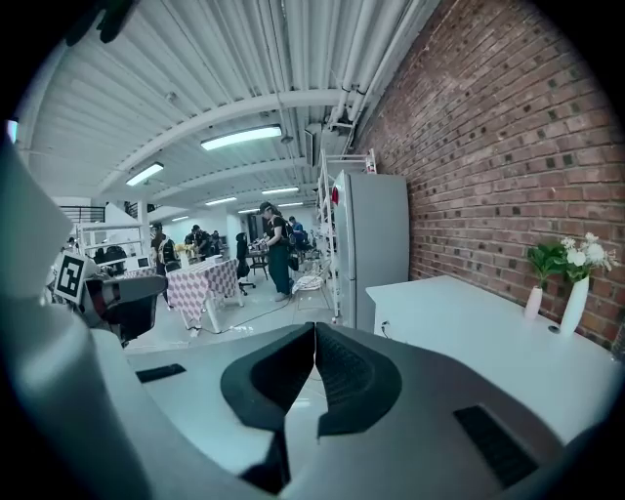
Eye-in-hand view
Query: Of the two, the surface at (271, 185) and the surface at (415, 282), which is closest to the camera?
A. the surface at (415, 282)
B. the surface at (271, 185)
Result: A
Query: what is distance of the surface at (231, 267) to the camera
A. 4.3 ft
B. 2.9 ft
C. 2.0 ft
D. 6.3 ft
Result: D
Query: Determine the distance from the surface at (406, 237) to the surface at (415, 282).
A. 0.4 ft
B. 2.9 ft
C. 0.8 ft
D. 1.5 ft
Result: D
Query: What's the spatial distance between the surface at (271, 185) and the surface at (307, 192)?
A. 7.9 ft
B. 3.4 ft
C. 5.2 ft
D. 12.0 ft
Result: B
